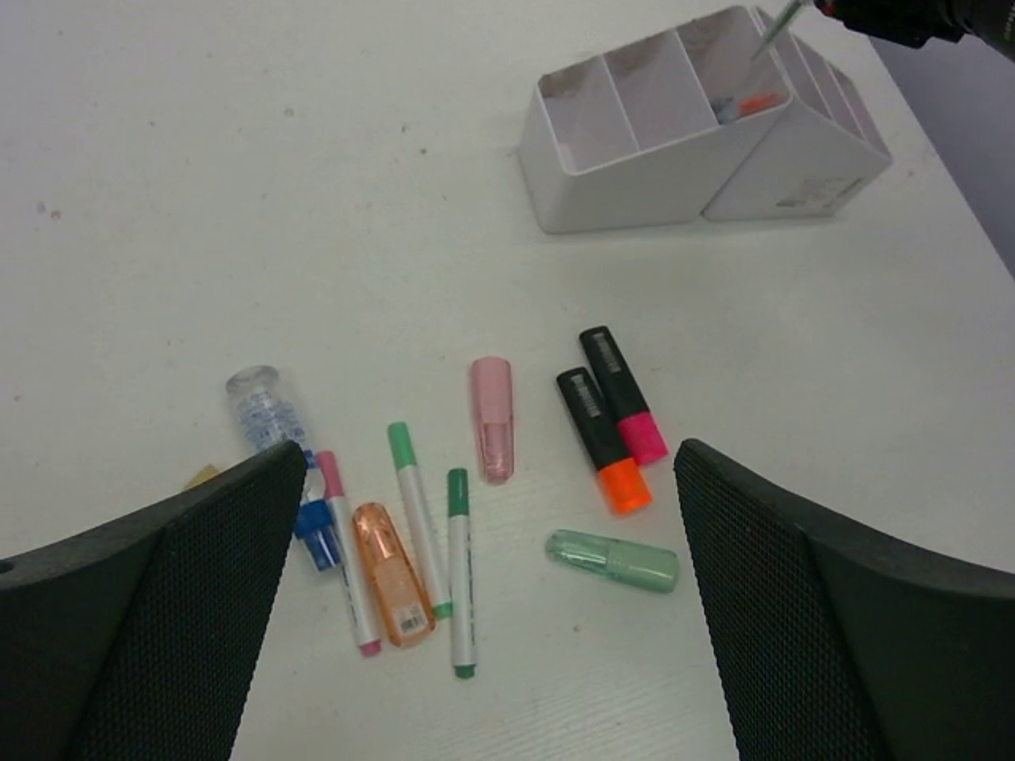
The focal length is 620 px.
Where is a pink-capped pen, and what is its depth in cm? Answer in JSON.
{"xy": [492, 371], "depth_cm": 42.1}
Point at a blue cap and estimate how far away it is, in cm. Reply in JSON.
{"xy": [314, 523], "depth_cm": 35.0}
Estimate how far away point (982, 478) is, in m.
0.49
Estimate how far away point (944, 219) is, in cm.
59.7
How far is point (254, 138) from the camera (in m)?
0.47
